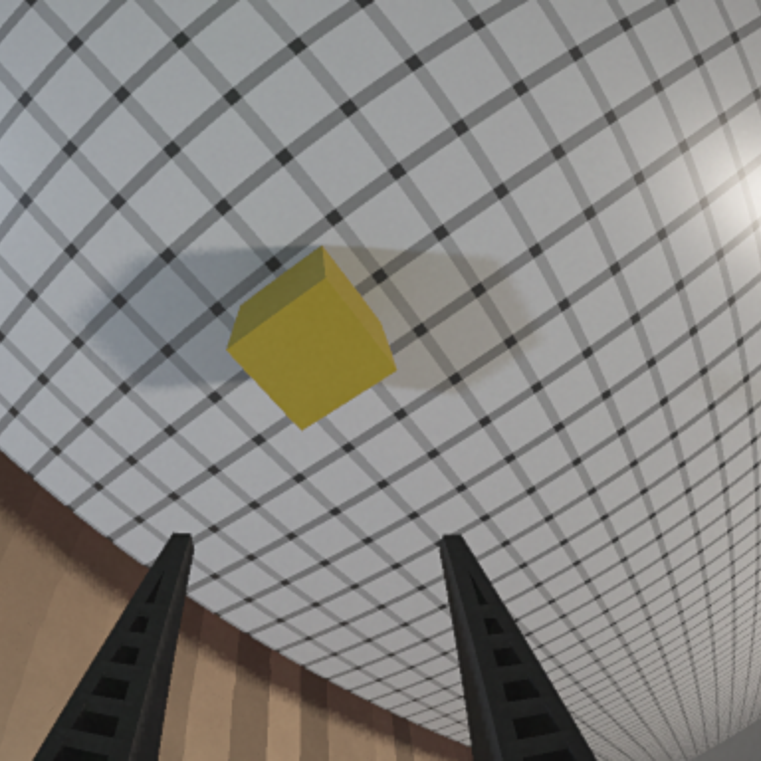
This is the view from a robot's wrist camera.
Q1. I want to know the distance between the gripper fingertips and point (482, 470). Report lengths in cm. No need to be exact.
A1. Something like 18 cm.

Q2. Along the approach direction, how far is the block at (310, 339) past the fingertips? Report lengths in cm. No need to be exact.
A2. 8 cm or so.

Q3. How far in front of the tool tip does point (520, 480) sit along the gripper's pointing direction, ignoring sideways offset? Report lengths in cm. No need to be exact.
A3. About 13 cm along the axis.

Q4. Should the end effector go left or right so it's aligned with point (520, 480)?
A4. Pretty sure it's right.

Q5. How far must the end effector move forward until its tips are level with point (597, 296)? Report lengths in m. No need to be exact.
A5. Point (597, 296): 0.13 m.

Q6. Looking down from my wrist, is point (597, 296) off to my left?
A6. Nope

